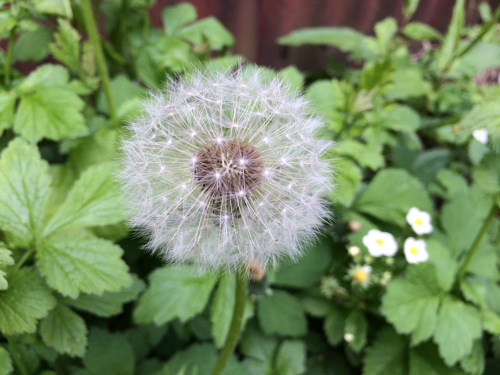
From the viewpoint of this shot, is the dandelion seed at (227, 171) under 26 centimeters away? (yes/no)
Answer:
yes
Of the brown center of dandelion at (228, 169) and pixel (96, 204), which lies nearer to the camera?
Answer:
the brown center of dandelion at (228, 169)
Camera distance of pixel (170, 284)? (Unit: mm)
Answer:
167 millimeters
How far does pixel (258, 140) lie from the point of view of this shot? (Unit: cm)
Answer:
13.0 centimeters
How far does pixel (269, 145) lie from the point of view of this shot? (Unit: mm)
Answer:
129 millimeters
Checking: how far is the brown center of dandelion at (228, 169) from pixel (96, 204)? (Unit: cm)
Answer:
4.9 centimeters
